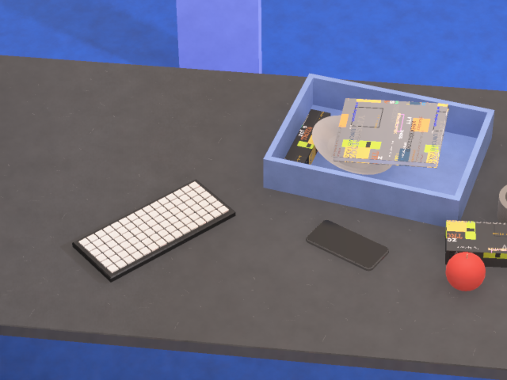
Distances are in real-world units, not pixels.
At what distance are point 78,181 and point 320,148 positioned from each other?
495 mm

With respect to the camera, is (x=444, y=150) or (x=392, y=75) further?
(x=392, y=75)

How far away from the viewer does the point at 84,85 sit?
11.929 ft

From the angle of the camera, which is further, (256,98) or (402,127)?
(256,98)

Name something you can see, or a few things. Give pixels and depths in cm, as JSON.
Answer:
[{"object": "keyboard", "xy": [153, 230], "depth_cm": 324.9}]

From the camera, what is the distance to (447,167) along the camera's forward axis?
340.7 centimetres

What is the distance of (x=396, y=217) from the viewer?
3.297 m

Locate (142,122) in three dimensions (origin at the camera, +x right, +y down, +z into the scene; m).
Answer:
(-0.236, -0.143, 3.535)

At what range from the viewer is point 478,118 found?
344.4cm

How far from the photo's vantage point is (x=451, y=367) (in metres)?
2.999

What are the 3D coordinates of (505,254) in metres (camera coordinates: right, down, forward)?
(0.476, 0.122, 3.161)

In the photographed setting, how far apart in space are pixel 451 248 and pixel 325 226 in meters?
0.259

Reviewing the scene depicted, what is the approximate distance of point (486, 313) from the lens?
121.73 inches

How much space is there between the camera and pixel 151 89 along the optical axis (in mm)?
3623

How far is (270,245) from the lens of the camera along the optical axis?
3239 mm

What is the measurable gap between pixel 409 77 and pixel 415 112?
1.558 metres

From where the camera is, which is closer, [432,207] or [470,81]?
[432,207]

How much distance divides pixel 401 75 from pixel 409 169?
1.546m
